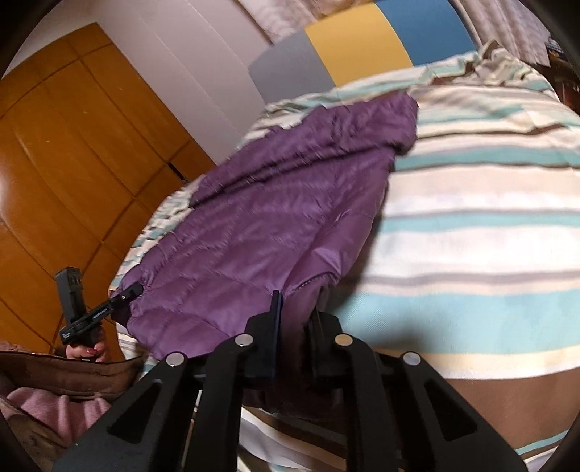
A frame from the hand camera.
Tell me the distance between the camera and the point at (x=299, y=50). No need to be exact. ~30 in
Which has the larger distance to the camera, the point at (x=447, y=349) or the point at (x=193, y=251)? the point at (x=193, y=251)
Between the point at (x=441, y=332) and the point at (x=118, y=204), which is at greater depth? the point at (x=118, y=204)
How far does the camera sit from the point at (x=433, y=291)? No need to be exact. ~5 in
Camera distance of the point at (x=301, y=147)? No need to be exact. ~13 in
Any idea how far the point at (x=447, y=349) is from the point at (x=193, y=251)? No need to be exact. ~14 in
